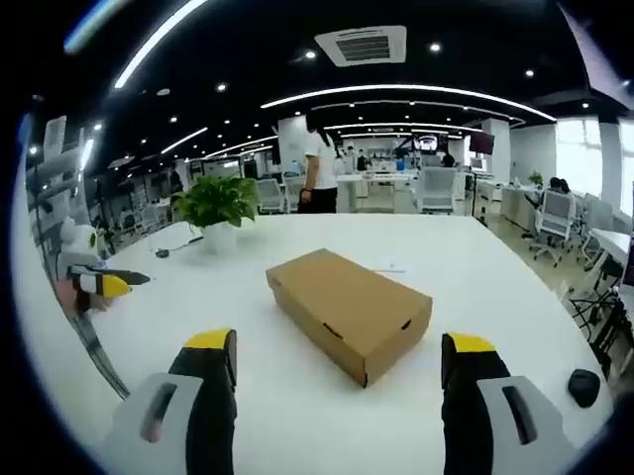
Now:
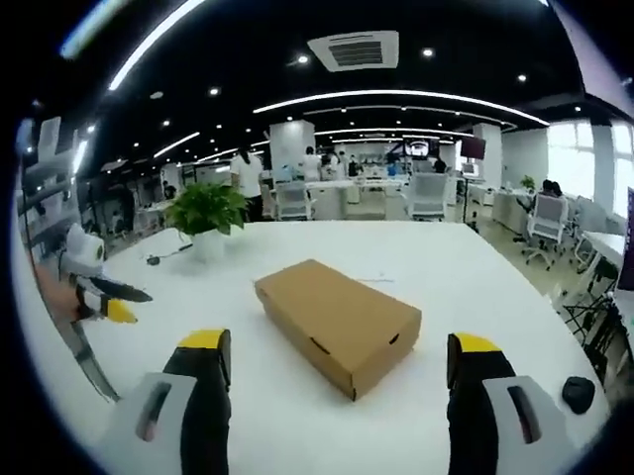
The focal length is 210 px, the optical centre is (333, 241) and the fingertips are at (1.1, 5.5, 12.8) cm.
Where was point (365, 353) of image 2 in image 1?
[378, 337]
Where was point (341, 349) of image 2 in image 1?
[354, 334]
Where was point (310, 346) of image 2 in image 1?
[322, 332]
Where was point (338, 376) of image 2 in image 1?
[350, 362]
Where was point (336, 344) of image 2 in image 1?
[349, 329]
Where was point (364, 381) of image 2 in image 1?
[375, 366]
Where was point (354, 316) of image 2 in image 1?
[366, 302]
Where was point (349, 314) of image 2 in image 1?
[362, 300]
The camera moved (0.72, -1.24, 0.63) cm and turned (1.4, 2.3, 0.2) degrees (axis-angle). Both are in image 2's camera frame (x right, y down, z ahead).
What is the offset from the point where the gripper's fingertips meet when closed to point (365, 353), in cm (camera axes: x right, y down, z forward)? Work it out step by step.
Same point in image 1: (378, 337)
Lens distortion: too large to triangulate
Estimated depth ≈ 22.8 cm
Right of the camera ≈ 3.9 cm
Down from the camera ≈ 13.7 cm
From the fingertips = (right, down, depth) − fingertips = (3.9, 13.7, 22.8) − (1.1, 5.5, 12.8) = (2.8, 8.2, 10.0) cm
Would the fingertips close on that exact spot? no
